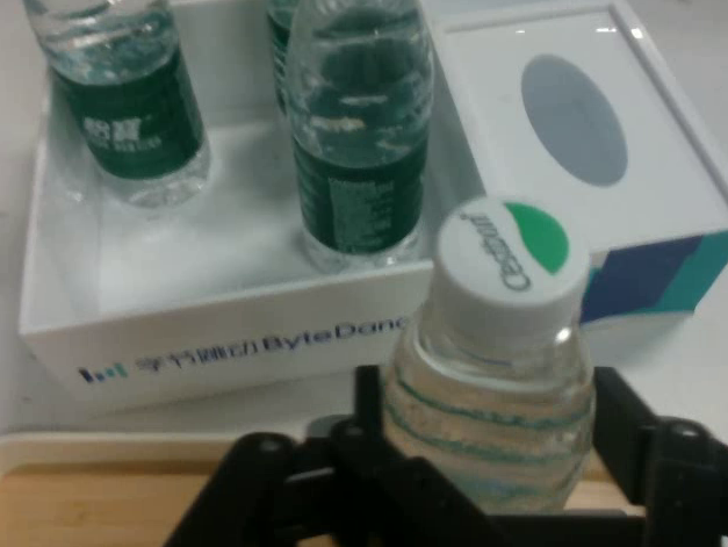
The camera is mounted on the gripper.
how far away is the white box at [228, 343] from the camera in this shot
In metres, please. 0.302
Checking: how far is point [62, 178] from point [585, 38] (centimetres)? 27.1
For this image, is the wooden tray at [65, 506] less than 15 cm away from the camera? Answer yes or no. no
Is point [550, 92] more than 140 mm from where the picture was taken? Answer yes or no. yes
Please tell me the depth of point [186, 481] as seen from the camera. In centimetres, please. 31.0
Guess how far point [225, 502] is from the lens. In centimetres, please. 10.9
